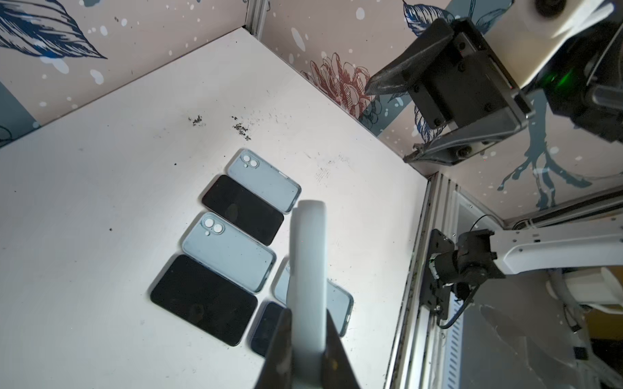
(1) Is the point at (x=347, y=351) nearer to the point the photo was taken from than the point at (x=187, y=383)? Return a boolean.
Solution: False
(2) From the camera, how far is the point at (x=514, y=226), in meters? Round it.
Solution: Roughly 0.76 metres.
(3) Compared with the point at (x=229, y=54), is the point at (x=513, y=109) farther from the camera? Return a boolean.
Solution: False
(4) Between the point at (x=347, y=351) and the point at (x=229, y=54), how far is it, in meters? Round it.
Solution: Roughly 0.69 metres.
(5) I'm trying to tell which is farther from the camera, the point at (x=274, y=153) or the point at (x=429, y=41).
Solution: The point at (x=274, y=153).
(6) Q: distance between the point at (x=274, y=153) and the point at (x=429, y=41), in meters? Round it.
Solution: Roughly 0.38 metres.
